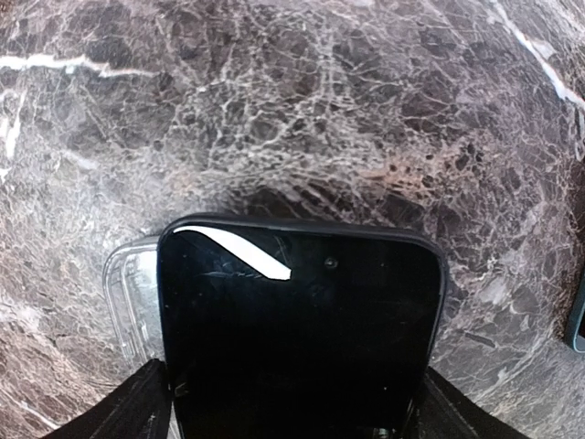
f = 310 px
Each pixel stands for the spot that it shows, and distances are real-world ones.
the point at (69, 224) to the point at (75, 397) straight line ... 3.1 inches.
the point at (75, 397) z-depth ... 4.1 inches.
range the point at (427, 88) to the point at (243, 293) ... 3.2 inches.
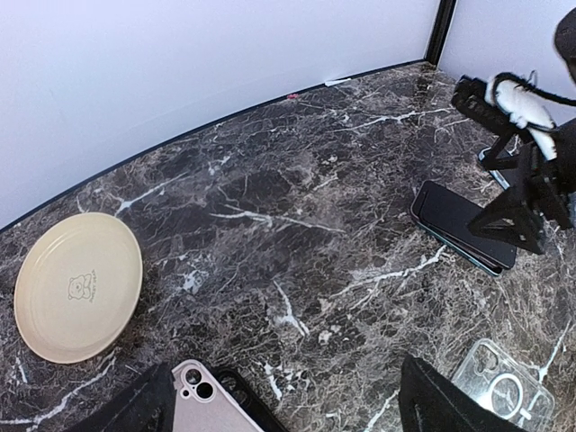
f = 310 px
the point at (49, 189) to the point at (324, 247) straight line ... 17.8 inches.
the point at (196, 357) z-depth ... 11.4 inches.
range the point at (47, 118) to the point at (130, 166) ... 6.2 inches.
